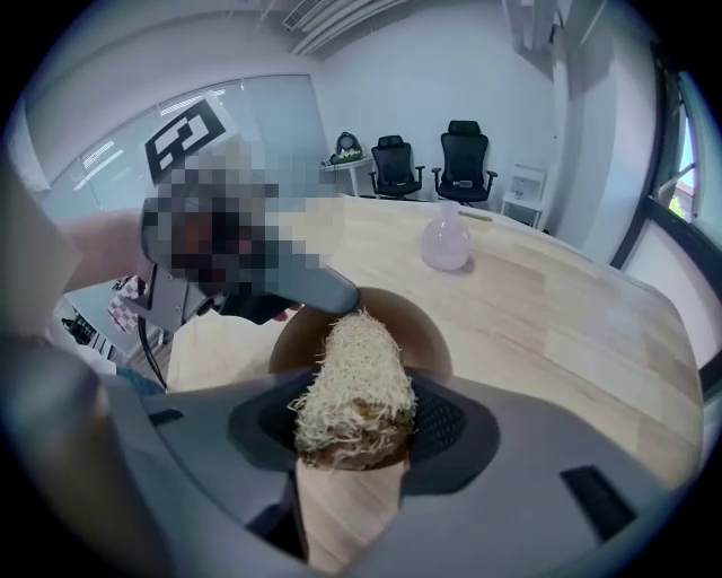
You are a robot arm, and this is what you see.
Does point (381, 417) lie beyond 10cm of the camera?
no

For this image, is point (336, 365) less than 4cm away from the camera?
no

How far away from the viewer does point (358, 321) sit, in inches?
Around 4.4in.

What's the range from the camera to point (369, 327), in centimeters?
Point (369, 327) sits about 10.6cm away.

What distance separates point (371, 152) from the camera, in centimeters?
Around 198.1cm.

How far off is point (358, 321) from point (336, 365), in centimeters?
It's about 3.5cm.

